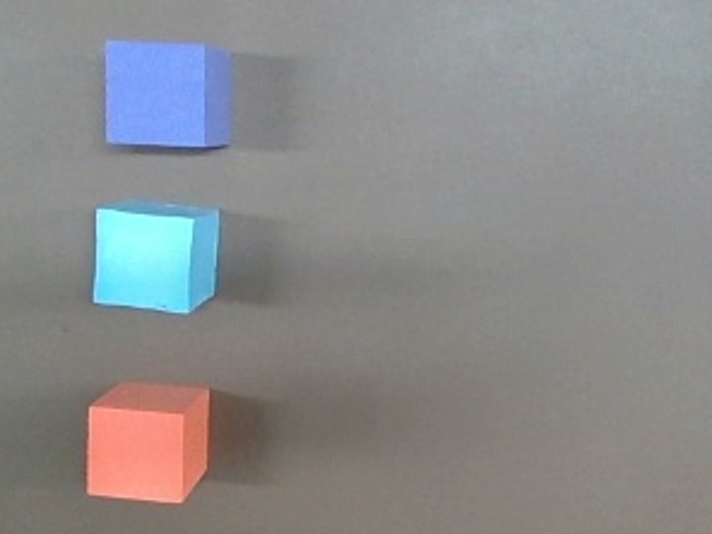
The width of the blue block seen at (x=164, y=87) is 7.3 centimetres.
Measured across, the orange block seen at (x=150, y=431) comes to 7.4 centimetres.
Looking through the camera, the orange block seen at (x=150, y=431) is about 58.5 centimetres away.
